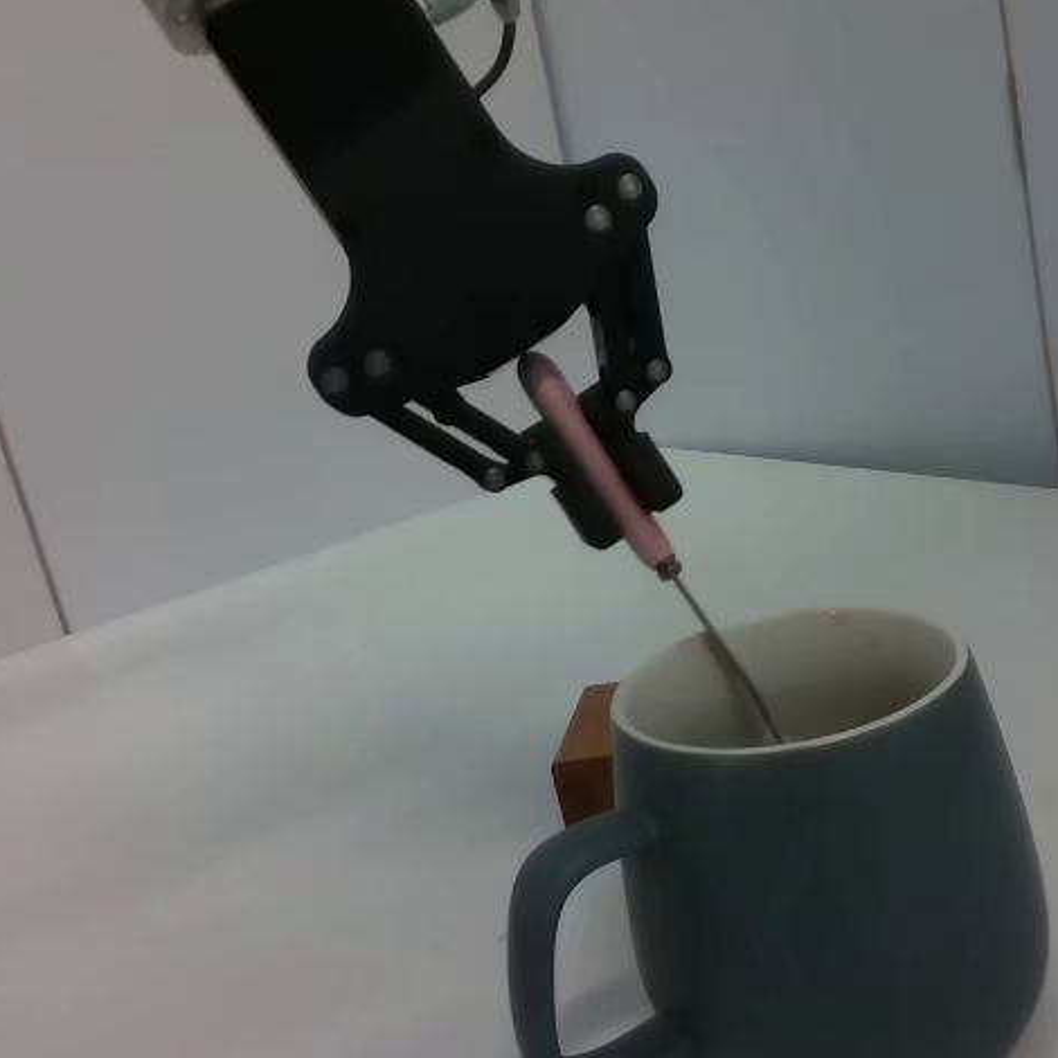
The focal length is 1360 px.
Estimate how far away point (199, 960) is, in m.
0.413
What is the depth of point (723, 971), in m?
0.276
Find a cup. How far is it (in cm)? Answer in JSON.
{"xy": [834, 888], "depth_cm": 26.5}
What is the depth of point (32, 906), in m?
0.470
